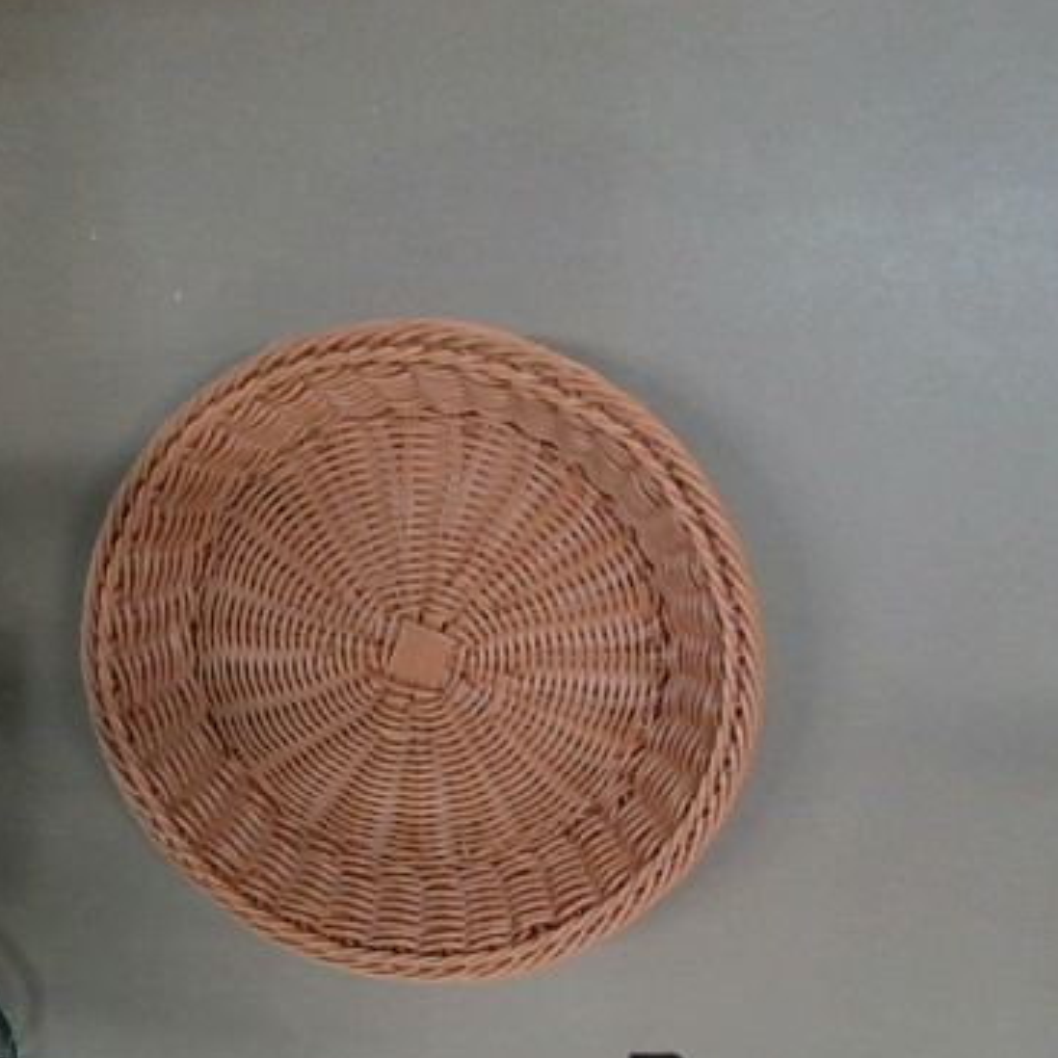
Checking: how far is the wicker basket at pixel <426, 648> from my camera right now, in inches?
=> 20.3
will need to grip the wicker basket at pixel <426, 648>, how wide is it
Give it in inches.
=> 11.4
